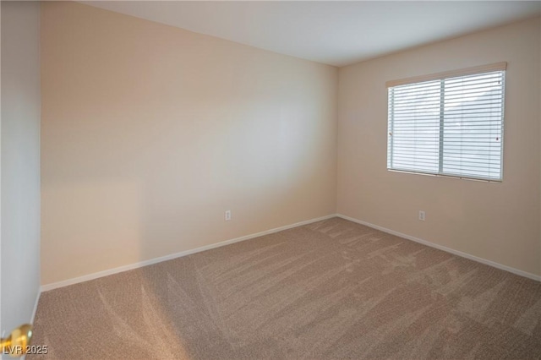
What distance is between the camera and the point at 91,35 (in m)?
2.62

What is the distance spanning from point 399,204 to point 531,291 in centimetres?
166

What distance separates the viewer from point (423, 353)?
186 cm

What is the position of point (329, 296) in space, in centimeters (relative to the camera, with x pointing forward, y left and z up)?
(252, -50, -99)

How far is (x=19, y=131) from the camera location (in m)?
1.85

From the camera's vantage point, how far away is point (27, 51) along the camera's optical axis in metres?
2.04

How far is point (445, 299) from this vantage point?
8.08ft

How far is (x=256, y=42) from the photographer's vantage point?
353 cm

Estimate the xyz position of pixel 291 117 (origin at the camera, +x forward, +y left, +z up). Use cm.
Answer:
(421, -30, 89)

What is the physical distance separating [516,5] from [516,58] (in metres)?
0.58

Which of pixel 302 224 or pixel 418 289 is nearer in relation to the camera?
pixel 418 289

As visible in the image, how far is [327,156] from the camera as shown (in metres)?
4.74

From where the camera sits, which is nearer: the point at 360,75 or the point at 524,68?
the point at 524,68

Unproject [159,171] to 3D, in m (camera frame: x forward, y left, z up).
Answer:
(3.10, 1.17, 0.09)

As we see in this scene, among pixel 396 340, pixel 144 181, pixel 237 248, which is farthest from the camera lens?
pixel 237 248

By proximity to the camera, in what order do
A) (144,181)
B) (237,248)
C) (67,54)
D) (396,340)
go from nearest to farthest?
1. (396,340)
2. (67,54)
3. (144,181)
4. (237,248)

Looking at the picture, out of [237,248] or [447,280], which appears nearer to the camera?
[447,280]

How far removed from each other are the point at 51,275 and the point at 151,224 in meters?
0.93

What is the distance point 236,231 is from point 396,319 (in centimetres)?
215

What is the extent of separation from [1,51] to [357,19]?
271cm

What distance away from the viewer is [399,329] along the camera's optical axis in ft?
6.87

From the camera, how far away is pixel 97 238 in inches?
110

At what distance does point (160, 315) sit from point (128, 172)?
1410 mm
